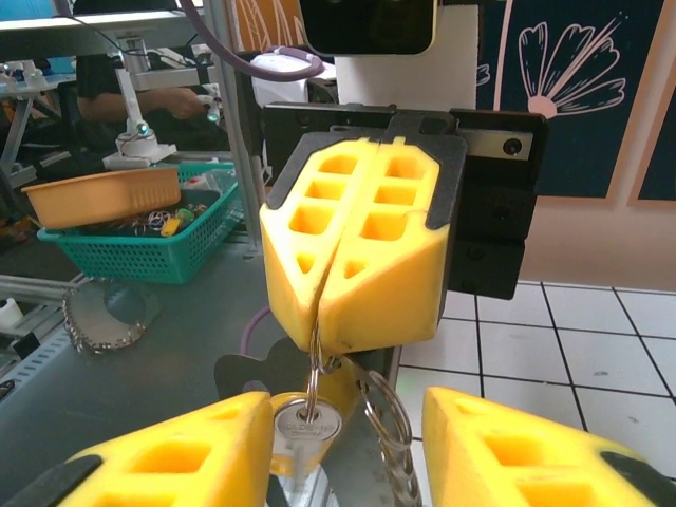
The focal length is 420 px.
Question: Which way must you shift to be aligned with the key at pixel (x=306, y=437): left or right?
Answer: Left.

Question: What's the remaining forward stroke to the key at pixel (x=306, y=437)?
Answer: 0.3 in.

